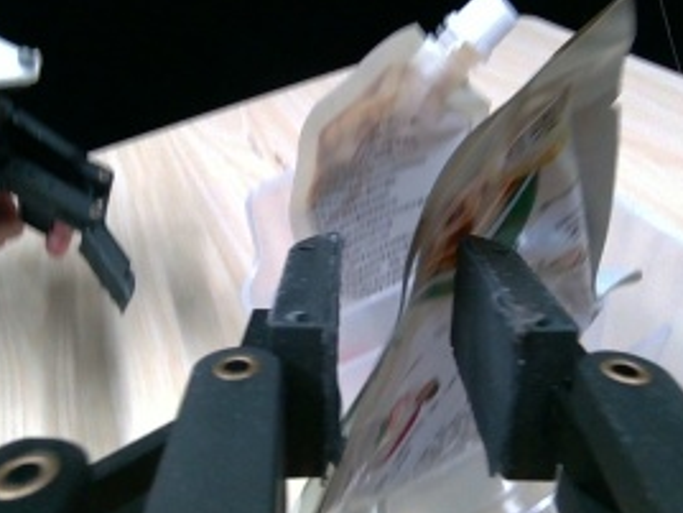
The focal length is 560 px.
(1) How much farther away does the white spout seen at (480, 16) sit than the flat printed food pouch seen at (498, 202)? No need to be exact. Reply in plain English.
Solution: The white spout seen at (480, 16) is farther by 10cm.
(2) How much farther away does point (240, 34) sit than point (536, 366)? No need to be exact. Reply in plain English.
Solution: Point (240, 34) is farther by 87cm.
(3) How much farther away does point (143, 269) sit than point (42, 396)? No need to be exact. Reply in plain English.
Solution: Point (143, 269) is farther by 7cm.
(4) How much farther away does point (416, 47) sit than point (429, 322)? No need to be exact. Reply in plain English.
Solution: Point (416, 47) is farther by 9cm.
(5) How far off is point (472, 208) from whoever took this picture? No need to be exact. Reply in plain English.
Solution: Approximately 10cm.
(6) Compute the norm of the vector from point (472, 208) to point (429, 322). No need to be exact. Reply in plain English.
Solution: Estimated: 3cm.
(7) How far are point (42, 396) and the white spout seen at (480, 16) from each other? No need to be exact. Reply in plain English.
Solution: That's roughly 29cm.
